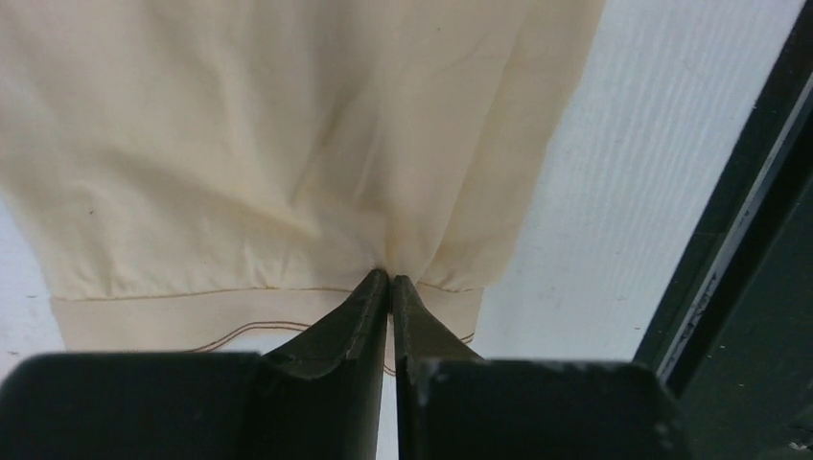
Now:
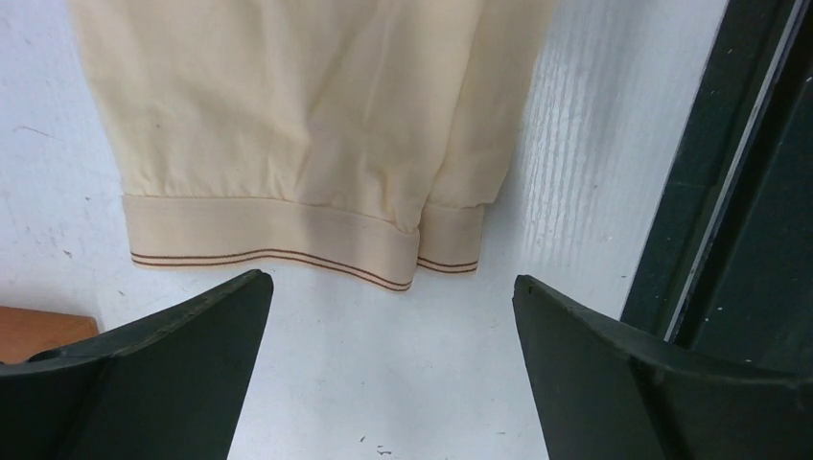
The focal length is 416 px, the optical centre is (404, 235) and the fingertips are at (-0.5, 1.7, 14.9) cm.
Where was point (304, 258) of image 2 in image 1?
[295, 326]
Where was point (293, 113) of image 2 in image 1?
[272, 194]
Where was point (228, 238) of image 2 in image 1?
[201, 331]
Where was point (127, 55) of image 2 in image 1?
[39, 131]
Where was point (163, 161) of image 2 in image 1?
[105, 256]
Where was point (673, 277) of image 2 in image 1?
[675, 313]
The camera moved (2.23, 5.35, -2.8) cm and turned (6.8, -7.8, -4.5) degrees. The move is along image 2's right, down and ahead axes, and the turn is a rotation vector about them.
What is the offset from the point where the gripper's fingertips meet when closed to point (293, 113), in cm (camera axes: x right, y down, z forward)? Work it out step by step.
In image 1: (272, 194)
Lens distortion: small
Without the rotation = (272, 194) rotated by (-6.8, 7.8, 4.5) degrees = (334, 236)
Parallax in y = 236 − 113 = 123 px
Pixels from centre = 236 − 235 = 1 px
Depth = (focal length × move down − pixels from centre × move ahead) ÷ parallax = (416 × 5.35 − 1 × (-2.8)) ÷ 123 = (2225.6 − (-2.8)) ÷ 123 = 2228.4 ÷ 123 = 18.1 cm
Right of the camera = (x − centre x) × depth ÷ focal length = (293 − 404) × 18.1 ÷ 416 = -4.8 cm
Down from the camera = (y − centre y) × depth ÷ focal length = (113 − 235) × 18.1 ÷ 416 = -5.3 cm
Offset = (right, down, depth) − fingertips = (-4.8, -5.3, 18.1) − (-0.5, 1.7, 14.9) = (-4.3, -7.0, 3.2) cm
Would the fingertips close on that exact spot? no
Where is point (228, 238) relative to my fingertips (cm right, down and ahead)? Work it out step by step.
In image 1: (201, 331)
Lens distortion: small
Without the rotation = (201, 331) rotated by (-6.8, 7.8, 4.5) degrees = (253, 364)
Parallax in y = 364 − 238 = 126 px
Pixels from centre = 364 − 235 = 129 px
Depth = (focal length × move down − pixels from centre × move ahead) ÷ parallax = (416 × 5.35 − 129 × (-2.8)) ÷ 126 = (2225.6 − (-361.2)) ÷ 126 = 2586.8 ÷ 126 = 20.5 cm
Right of the camera = (x − centre x) × depth ÷ focal length = (228 − 404) × 20.5 ÷ 416 = -8.7 cm
Down from the camera = (y − centre y) × depth ÷ focal length = (238 − 235) × 20.5 ÷ 416 = 0.1 cm
Offset = (right, down, depth) − fingertips = (-8.7, 0.1, 20.5) − (-0.5, 1.7, 14.9) = (-8.2, -1.6, 5.6) cm
Would the fingertips close on that exact spot? no
